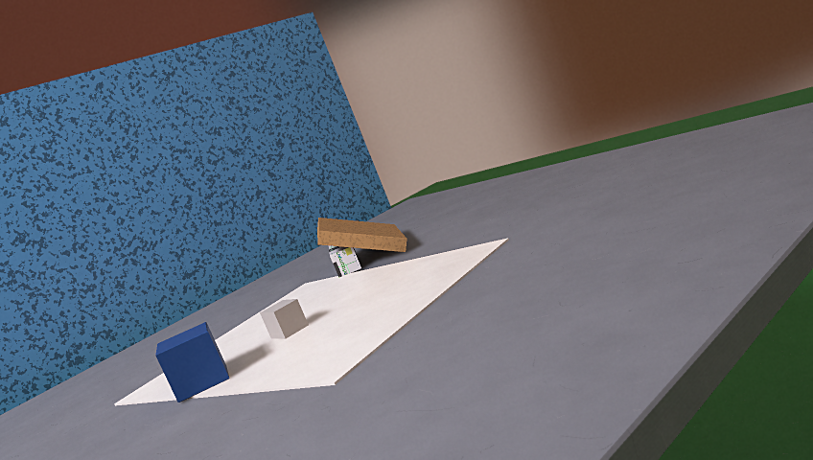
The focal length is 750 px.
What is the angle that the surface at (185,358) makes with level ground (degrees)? 90°
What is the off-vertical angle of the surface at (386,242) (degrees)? 0°
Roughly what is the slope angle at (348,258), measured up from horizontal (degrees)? 90°
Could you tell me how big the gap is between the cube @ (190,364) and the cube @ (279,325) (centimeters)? 6.2 cm
